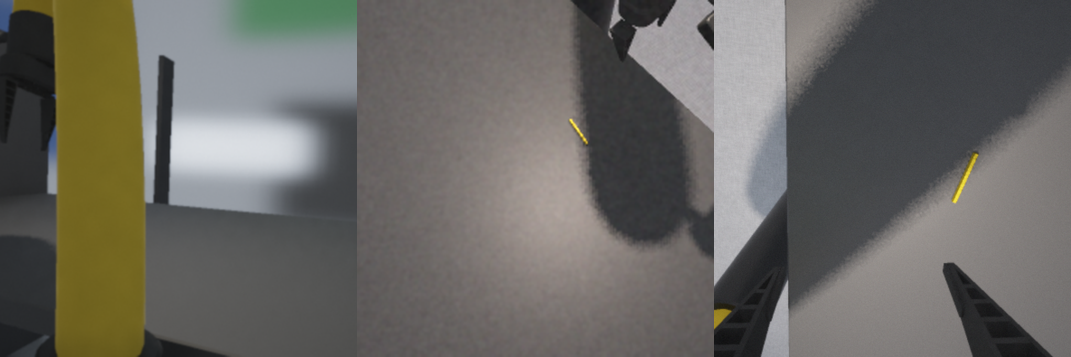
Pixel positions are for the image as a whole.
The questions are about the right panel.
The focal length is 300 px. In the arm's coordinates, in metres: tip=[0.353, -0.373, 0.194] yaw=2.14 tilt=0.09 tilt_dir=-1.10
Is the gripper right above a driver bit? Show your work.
Driver bit: at (964, 177)
Going straight down, the gripper lands at: (877, 157)
Error right in the picture ≈ 0.083 m
Error up in the picture ≈ -0.017 m
Picture right, in the arm's axes = (cos(yaw), sin(yaw)) = (cos(2.14), sin(2.14)) = (-0.539, 0.842)
Picture up, in the arm's axes = (-sin(yaw), cos(yaw)) = (-0.842, -0.539)
Move = error right × picture right + error up × picture up = 0.083 × (-0.539, 0.842) + (-0.017) × (-0.842, -0.539) = (-0.030, 0.079) m
New position = tip + move = (0.353, -0.373) + (-0.030, 0.079) = (0.323, -0.294) m
Distance to move = √((-0.030)² + 0.079²) = 0.085 m
Lined up (within 0.02 m)? 0.085 ≥ 0.02, so no
